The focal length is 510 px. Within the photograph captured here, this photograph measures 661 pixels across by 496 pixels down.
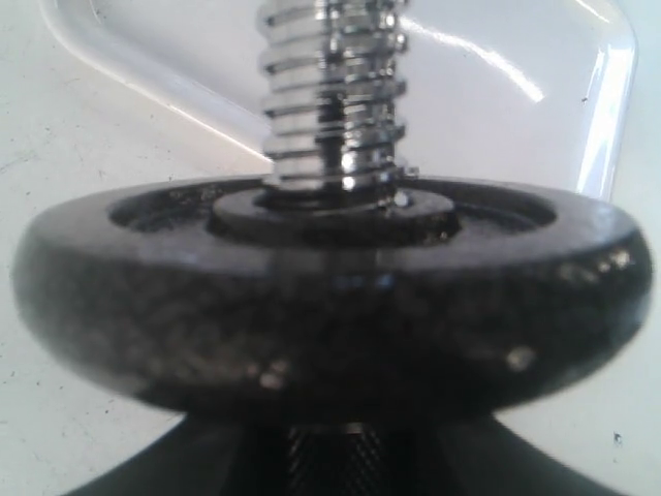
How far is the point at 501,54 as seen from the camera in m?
0.264

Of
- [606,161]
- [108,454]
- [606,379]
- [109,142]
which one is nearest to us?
[108,454]

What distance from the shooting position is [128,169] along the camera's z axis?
19.0cm

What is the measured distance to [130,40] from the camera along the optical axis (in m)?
0.203

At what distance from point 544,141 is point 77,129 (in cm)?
21.0

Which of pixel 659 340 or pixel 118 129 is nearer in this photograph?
pixel 118 129

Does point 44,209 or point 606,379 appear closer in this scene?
point 44,209

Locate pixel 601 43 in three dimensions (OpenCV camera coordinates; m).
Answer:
(0.154, -0.102, 0.289)

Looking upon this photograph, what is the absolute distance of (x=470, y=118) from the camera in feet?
0.804

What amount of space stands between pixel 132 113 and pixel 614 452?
0.238 metres

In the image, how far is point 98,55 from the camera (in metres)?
0.195

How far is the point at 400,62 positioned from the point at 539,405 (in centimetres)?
16.3

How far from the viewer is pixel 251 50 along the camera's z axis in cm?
21.9

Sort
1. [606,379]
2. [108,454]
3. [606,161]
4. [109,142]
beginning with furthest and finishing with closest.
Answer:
[606,161] > [606,379] > [109,142] > [108,454]

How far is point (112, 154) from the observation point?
0.189 m

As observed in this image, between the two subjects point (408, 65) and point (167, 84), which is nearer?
point (167, 84)

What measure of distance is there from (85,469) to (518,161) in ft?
0.707

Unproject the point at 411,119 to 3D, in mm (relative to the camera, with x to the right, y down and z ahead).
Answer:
(38, -49, 234)

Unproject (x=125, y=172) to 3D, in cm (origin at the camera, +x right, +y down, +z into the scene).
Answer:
(-7.5, -2.0, 18.9)

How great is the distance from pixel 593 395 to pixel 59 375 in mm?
209

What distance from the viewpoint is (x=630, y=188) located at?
266 millimetres

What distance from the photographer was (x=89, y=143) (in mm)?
187

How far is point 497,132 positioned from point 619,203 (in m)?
0.075
